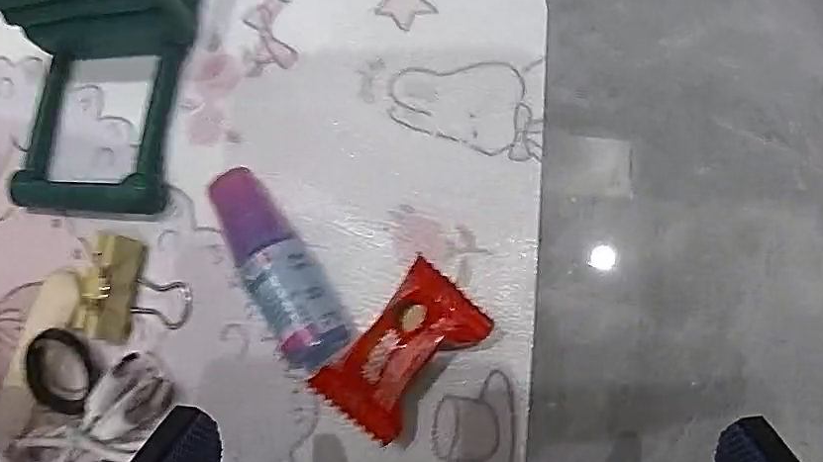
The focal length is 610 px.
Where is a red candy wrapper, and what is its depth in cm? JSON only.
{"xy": [426, 317], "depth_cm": 15.4}
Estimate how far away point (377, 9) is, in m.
0.180
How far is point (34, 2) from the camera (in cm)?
14.0
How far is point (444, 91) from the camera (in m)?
0.175
